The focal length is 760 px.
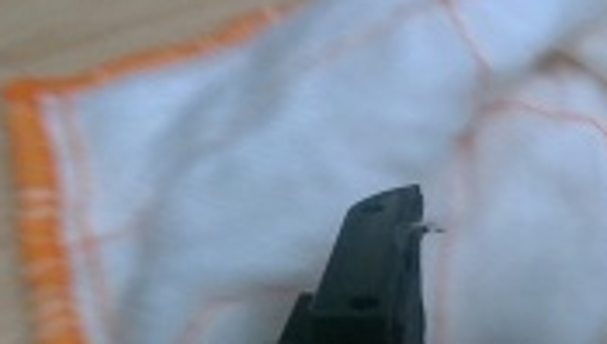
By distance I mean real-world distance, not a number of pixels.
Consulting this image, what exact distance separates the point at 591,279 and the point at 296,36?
2.93 inches

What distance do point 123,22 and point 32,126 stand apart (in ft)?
0.120

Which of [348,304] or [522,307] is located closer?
[348,304]

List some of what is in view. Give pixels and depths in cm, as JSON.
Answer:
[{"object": "cloth", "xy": [549, 109], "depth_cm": 14.9}]

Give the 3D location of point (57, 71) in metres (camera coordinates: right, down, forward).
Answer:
(-0.053, -0.022, 0.183)

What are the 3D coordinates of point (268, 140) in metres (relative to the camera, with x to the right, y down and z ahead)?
(-0.006, -0.006, 0.144)

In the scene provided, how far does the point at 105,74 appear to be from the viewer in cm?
18.1

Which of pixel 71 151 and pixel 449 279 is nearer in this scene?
pixel 449 279

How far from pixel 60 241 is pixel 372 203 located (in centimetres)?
7.7

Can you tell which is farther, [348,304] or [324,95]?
[324,95]

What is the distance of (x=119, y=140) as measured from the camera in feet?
0.551

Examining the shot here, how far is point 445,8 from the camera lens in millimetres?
144

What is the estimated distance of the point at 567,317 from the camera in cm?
13.2

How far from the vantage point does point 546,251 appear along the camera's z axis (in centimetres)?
13.7

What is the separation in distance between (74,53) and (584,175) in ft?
0.385

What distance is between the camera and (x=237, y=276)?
138 millimetres

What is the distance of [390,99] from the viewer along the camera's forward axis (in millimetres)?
141

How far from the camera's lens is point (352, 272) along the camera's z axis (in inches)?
3.23
